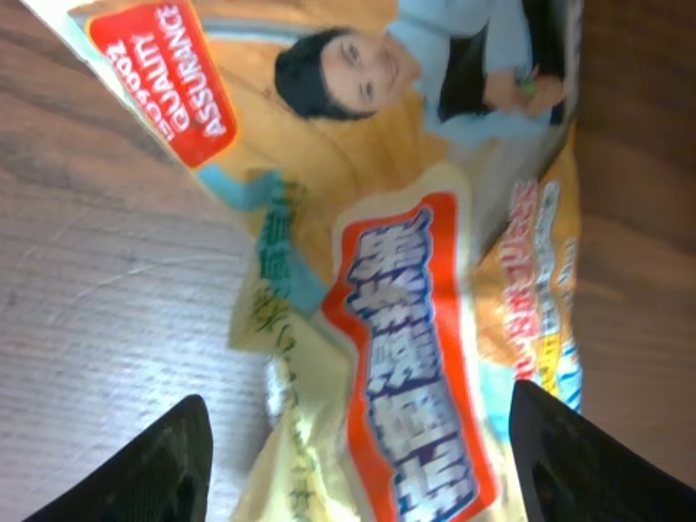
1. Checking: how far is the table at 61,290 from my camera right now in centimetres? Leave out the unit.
14.2
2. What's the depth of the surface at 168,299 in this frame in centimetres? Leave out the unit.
14.6
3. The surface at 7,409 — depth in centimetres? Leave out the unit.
14.8
